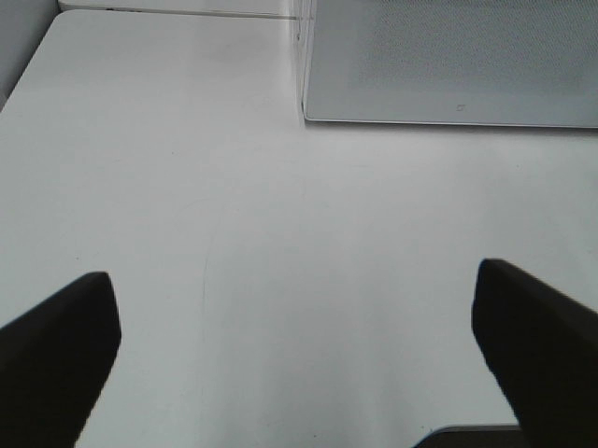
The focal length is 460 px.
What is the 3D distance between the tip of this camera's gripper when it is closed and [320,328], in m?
0.269

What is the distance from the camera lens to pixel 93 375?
107 mm

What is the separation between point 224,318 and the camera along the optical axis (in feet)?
1.246

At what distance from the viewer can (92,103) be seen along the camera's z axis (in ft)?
1.783

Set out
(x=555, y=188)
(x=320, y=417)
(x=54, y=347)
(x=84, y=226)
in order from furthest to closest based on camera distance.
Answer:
(x=555, y=188) → (x=84, y=226) → (x=320, y=417) → (x=54, y=347)

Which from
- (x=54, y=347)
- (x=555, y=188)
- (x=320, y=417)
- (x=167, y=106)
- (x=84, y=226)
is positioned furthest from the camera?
(x=167, y=106)

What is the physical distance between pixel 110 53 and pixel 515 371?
0.627 metres

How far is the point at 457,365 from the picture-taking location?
1.203ft

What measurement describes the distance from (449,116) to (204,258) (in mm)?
320

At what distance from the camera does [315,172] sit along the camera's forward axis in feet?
1.615

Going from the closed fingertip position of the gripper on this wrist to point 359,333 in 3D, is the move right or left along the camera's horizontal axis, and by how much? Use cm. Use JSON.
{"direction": "right", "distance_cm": 5.1}

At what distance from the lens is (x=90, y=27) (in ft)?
2.113

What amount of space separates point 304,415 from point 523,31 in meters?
0.403

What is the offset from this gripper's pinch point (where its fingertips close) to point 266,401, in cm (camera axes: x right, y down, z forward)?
(-2.2, 11.4, 22.0)

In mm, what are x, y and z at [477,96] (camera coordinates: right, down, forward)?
(199, -118, 510)

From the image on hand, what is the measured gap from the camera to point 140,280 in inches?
15.66

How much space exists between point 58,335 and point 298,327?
0.301 m

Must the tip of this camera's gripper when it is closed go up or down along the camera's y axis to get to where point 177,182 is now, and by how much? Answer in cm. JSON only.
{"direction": "up", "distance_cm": 5.3}

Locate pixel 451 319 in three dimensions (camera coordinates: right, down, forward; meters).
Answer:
(0.130, 0.098, 0.392)

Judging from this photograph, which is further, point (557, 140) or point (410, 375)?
point (557, 140)

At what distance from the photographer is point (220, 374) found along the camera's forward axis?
351 mm

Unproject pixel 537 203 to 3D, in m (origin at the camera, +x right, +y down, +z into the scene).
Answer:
(0.248, 0.000, 0.481)

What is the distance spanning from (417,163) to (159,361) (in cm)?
32.8

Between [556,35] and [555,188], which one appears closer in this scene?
[556,35]

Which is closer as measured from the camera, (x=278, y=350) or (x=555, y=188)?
(x=278, y=350)

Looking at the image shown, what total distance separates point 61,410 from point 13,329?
2.0cm

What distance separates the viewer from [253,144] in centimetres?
51.5
